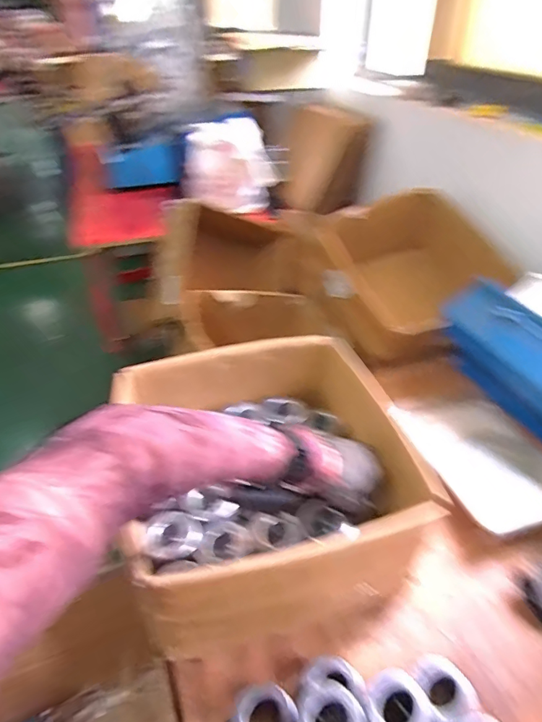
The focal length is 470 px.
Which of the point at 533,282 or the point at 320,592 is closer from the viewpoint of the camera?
the point at 320,592

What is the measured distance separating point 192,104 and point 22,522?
1.81m

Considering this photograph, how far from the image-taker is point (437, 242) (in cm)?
110.7

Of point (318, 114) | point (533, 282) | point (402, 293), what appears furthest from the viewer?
point (318, 114)

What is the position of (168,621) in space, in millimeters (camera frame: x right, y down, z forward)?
(-99, 252, 454)

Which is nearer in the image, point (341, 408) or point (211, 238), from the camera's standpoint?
point (341, 408)

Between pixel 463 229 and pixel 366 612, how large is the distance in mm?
867

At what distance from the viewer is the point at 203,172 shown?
144.7 centimetres

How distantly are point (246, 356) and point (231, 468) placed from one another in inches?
11.59

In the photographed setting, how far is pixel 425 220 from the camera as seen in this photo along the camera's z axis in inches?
42.83

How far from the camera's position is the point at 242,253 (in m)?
1.31

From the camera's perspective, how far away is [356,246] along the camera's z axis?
111.2cm

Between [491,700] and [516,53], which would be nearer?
[491,700]

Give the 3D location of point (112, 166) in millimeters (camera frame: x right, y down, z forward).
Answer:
(-558, -687, 1657)

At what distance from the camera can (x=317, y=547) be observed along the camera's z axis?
44.1 cm

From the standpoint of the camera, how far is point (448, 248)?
1.10m

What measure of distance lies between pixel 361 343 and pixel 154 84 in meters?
1.20

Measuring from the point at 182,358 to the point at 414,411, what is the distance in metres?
0.42

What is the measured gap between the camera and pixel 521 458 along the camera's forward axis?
72.4 centimetres

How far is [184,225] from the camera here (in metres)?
1.24

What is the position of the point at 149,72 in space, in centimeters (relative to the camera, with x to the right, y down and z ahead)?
(-40.4, -96.2, 156.2)

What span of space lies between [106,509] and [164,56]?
1.85 metres

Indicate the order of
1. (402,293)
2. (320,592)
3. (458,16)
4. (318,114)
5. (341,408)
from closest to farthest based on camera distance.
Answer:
(320,592) → (341,408) → (402,293) → (458,16) → (318,114)
